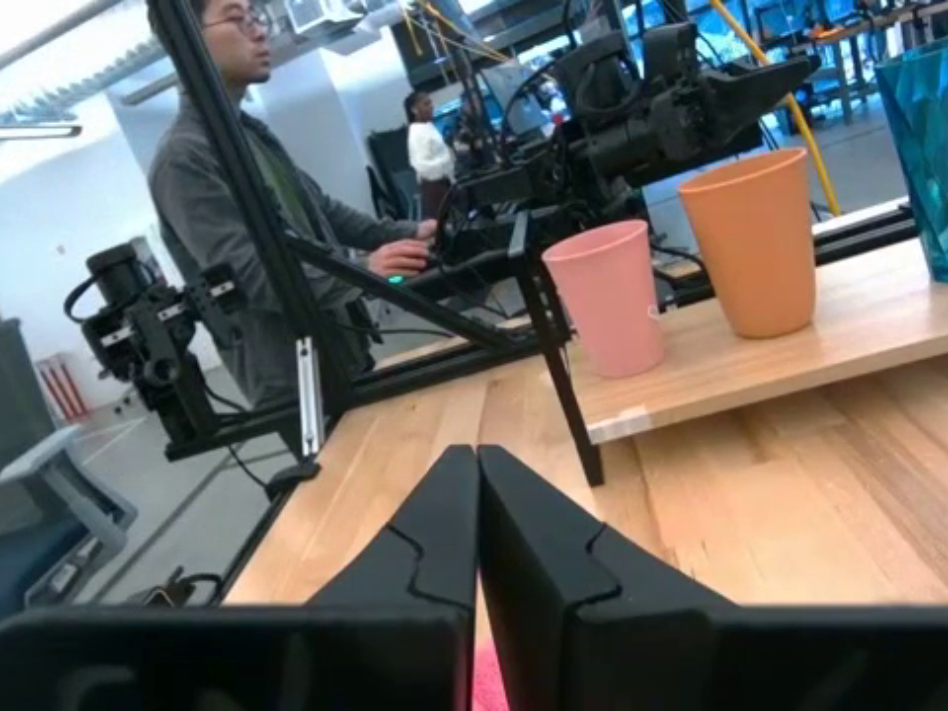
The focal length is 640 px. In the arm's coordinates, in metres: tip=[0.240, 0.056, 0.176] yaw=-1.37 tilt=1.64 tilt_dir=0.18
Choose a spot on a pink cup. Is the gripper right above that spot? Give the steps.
Pink cup: at (599, 259)
Going straight down, the gripper lands: below the picture
Offset right in the picture ≈ 0.104 m
Offset up in the picture ≈ 0.368 m
Picture right, in the arm's axes = (cos(yaw), sin(yaw)) = (cos(-1.37), sin(-1.37)) = (0.199, -0.980)
Picture up, in the arm's axes = (-sin(yaw), cos(yaw)) = (0.980, 0.199)
Move = offset right × picture right + offset up × picture up = 0.104 × (0.199, -0.980) + 0.368 × (0.980, 0.199) = (0.381, -0.029) m
New position = tip + move = (0.240, 0.056) + (0.381, -0.029) = (0.621, 0.027) m
Distance to move = √(0.381² + (-0.029)²) = 0.382 m
Lined up (within 0.02 m)? 0.382 ≥ 0.02, so no
